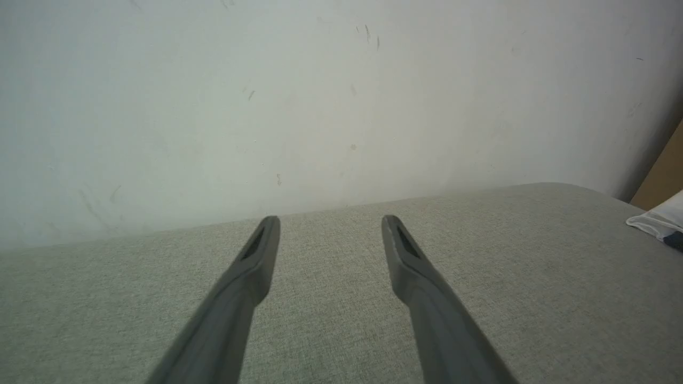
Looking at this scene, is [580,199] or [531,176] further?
[531,176]

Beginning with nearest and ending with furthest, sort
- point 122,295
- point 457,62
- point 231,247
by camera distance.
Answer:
point 122,295 < point 231,247 < point 457,62

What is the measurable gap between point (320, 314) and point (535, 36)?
22.14 inches

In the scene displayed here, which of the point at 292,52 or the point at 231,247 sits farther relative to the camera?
the point at 292,52

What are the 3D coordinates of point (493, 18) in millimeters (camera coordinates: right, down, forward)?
(245, -263, 403)

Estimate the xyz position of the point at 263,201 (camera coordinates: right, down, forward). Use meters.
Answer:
(-0.121, 0.027, 0.426)

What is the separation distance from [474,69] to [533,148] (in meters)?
0.261

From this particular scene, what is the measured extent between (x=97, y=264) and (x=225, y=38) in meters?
0.273

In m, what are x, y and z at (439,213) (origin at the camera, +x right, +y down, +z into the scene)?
(0.115, 0.032, 0.300)

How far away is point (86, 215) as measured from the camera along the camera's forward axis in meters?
0.355

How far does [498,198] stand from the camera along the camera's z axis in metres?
0.342

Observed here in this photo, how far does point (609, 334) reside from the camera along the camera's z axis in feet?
0.516

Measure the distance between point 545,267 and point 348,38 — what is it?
1.121 ft

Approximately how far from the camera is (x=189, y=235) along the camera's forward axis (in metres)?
0.261

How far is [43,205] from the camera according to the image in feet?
1.091

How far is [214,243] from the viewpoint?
0.809 feet

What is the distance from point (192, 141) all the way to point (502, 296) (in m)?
0.384

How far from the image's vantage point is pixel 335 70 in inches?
14.51

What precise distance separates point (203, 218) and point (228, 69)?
22.4cm

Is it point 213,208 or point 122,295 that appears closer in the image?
point 122,295

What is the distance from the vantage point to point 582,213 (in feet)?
1.008

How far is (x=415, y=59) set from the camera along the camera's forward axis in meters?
0.395

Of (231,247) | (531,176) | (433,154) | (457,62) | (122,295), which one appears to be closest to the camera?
(122,295)
